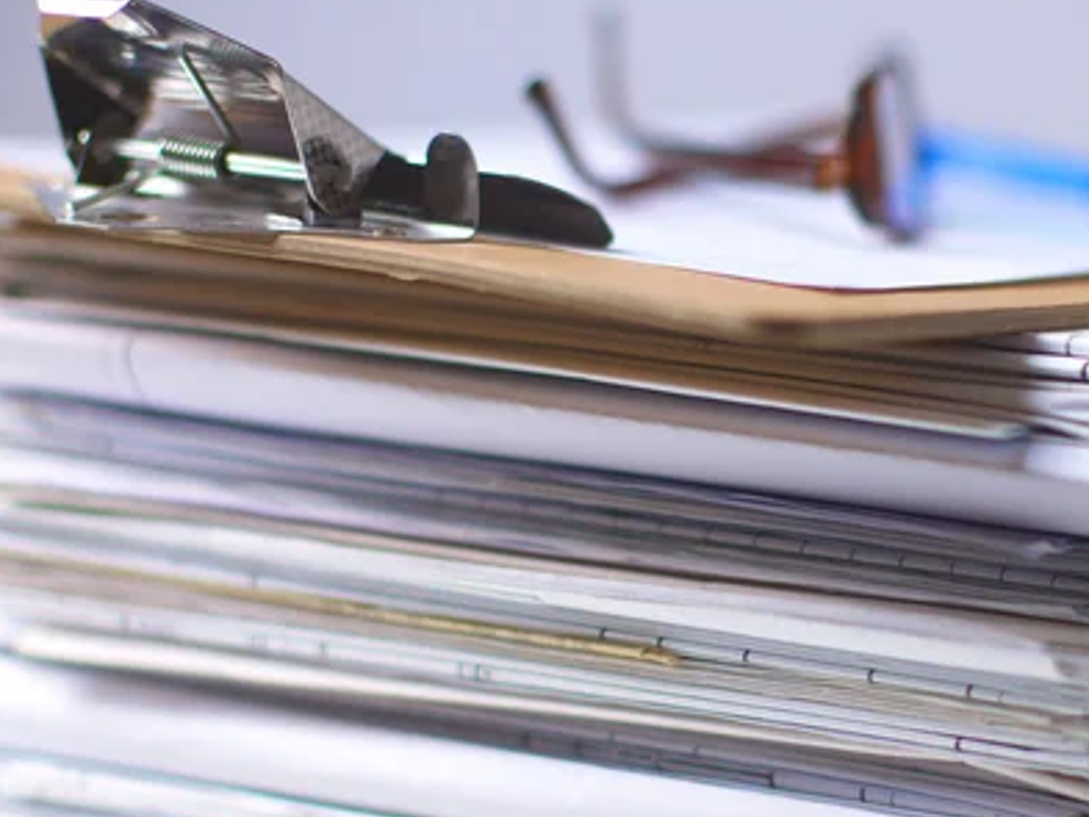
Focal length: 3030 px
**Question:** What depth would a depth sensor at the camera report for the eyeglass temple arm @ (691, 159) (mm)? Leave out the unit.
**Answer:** 932

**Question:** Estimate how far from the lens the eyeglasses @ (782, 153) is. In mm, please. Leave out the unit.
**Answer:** 907

